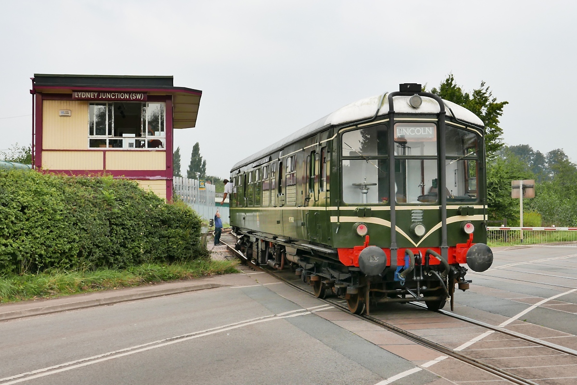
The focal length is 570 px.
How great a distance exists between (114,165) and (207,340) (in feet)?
42.0

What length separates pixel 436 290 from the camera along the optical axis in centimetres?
938

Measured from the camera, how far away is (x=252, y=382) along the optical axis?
224 inches

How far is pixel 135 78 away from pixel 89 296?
9.58 meters

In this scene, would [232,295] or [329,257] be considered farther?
[232,295]

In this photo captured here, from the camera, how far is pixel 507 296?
447 inches

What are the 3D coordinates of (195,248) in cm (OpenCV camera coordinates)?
(-251, 150, 1546)

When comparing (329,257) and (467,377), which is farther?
(329,257)

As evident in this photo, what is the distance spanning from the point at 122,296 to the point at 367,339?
19.6ft

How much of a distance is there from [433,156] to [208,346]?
15.3 ft

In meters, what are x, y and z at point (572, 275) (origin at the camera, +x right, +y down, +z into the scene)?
(7.47, 2.18, 14.99)

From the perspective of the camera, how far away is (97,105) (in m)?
19.5

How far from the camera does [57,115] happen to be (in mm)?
19141

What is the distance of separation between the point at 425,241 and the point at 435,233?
8.2 inches

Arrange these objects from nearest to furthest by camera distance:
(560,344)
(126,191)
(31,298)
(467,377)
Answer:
(467,377), (560,344), (31,298), (126,191)

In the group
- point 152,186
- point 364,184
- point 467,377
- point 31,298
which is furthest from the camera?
point 152,186

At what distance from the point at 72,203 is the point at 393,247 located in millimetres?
7658

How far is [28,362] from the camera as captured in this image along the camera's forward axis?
6.75 meters

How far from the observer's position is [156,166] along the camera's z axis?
19344 mm

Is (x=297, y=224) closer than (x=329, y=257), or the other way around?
(x=329, y=257)

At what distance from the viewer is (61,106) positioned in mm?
19203

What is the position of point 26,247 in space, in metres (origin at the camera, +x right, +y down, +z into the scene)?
(-5.42, 1.13, 11.80)

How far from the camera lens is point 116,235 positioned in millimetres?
13594
